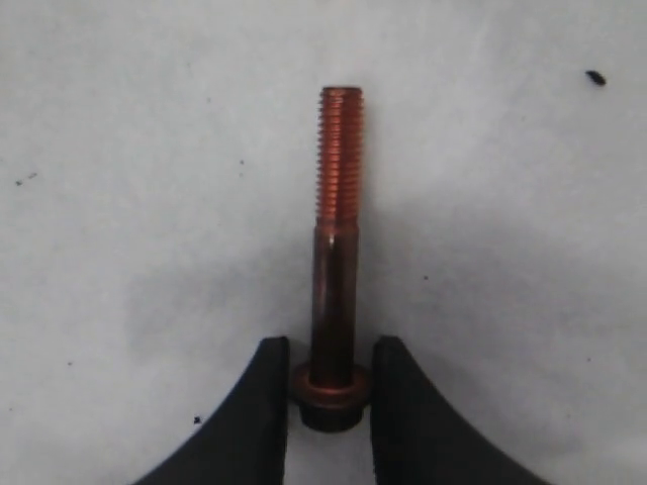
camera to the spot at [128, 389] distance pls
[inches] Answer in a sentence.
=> It's roughly 4.9 inches from the lens.
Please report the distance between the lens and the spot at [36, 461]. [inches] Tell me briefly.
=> 5.1 inches, roughly.
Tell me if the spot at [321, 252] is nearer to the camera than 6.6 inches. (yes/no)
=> yes
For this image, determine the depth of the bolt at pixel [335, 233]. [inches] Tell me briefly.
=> Around 3.9 inches.
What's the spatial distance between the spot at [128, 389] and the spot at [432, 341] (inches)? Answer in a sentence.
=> I get 3.0 inches.
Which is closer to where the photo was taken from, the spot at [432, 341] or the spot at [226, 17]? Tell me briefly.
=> Going with the spot at [226, 17].
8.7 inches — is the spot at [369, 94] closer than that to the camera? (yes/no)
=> yes
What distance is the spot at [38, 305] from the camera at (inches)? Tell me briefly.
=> Maybe 4.6 inches.
